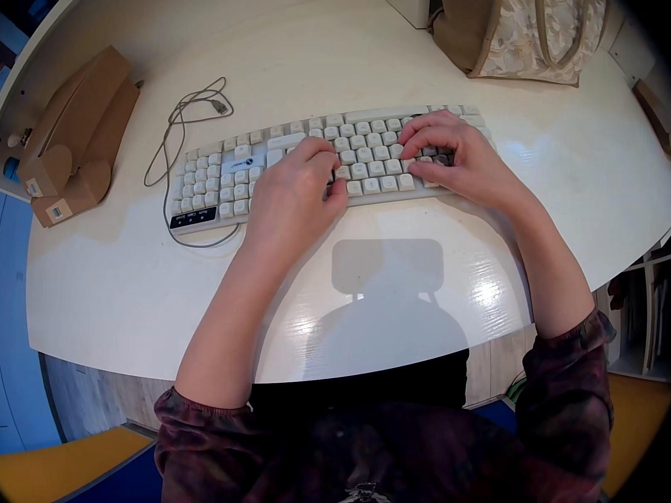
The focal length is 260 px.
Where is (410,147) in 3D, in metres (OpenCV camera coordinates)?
(0.080, -0.106, 0.244)

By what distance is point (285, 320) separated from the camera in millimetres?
266

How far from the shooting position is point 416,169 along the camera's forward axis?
0.815 ft

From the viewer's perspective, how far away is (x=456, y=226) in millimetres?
266

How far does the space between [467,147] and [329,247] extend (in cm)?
17.5

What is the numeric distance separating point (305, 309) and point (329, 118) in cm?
22.3

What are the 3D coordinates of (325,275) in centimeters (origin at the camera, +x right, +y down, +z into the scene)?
(-1.0, 2.6, 27.2)

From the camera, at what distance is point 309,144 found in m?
0.22

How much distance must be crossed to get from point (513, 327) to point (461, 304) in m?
0.08

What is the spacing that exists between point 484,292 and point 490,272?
25mm

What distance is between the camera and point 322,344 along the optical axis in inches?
10.22

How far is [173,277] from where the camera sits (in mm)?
290

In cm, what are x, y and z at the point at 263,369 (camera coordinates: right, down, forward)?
(-7.8, 13.4, 26.1)

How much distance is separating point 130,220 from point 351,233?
0.34 metres

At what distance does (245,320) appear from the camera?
0.684ft

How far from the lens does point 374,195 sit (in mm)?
265

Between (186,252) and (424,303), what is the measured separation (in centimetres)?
29.4

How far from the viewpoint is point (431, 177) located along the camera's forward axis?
23.6cm
